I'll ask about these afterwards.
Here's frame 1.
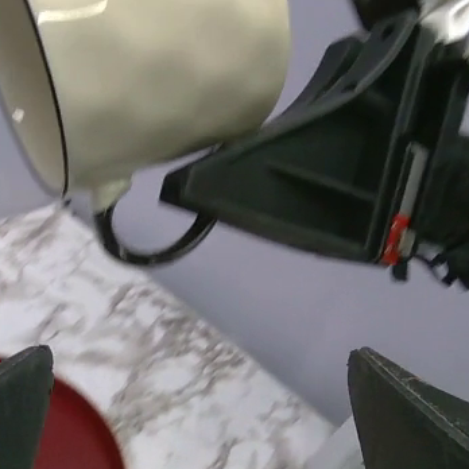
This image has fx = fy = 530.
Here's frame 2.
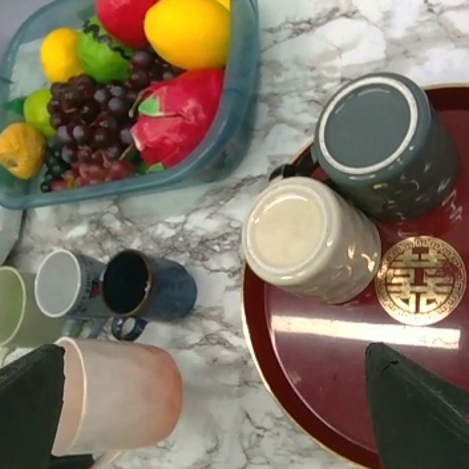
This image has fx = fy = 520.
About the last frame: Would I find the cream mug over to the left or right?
right
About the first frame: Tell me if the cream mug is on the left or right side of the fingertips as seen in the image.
left
